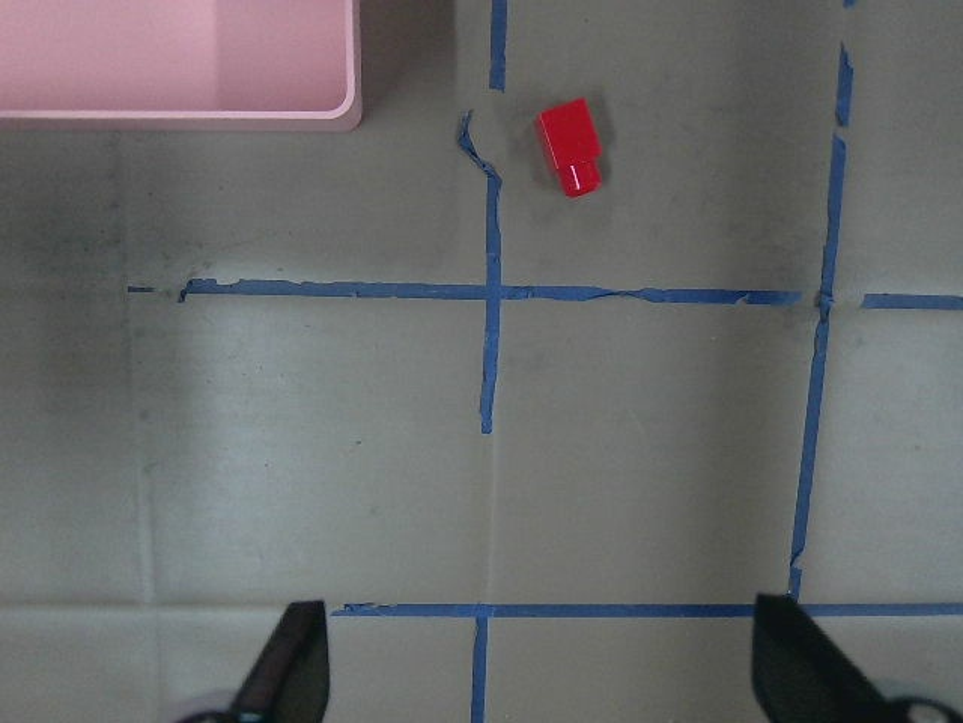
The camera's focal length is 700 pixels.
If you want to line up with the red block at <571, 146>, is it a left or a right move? right
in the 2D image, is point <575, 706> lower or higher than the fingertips lower
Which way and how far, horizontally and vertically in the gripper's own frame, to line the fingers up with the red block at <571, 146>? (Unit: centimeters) right by 4.2, then up by 16.2
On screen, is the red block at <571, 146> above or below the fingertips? above
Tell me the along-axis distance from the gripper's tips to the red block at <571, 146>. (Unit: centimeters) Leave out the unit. 30.7
